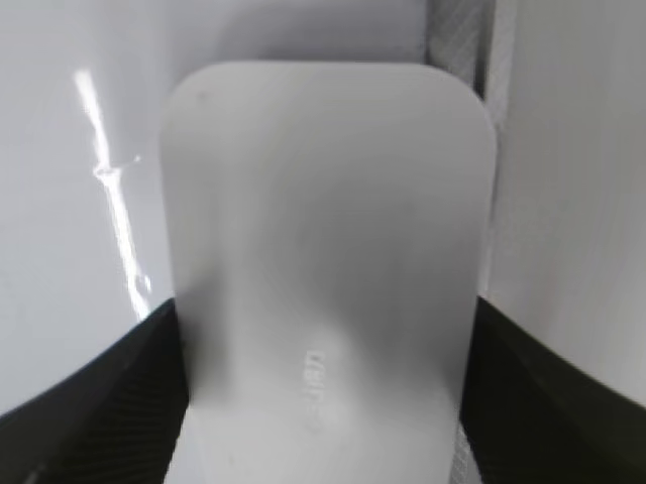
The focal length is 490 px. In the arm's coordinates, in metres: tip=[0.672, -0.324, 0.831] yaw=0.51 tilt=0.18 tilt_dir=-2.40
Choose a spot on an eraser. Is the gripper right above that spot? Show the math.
Eraser: pixel (328, 262)
Going straight down, the gripper lands at: (320, 327)
Error right in the picture ≈ 0.003 m
Error up in the picture ≈ 0.024 m
Picture right, in the arm's axes = (cos(yaw), sin(yaw)) = (cos(0.51), sin(0.51)) = (0.873, 0.488)
Picture up, in the arm's axes = (-sin(yaw), cos(yaw)) = (-0.488, 0.873)
Move = error right × picture right + error up × picture up = 0.003 × (0.873, 0.488) + 0.024 × (-0.488, 0.873) = (-0.009, 0.022) m
Target = tip + move = (0.672, -0.324) + (-0.009, 0.022) = (0.663, -0.302) m
Length of the move = √((-0.009)² + 0.022²) = 0.024 m
Lined up (within 0.02 m)? 0.024 ≥ 0.02, so no
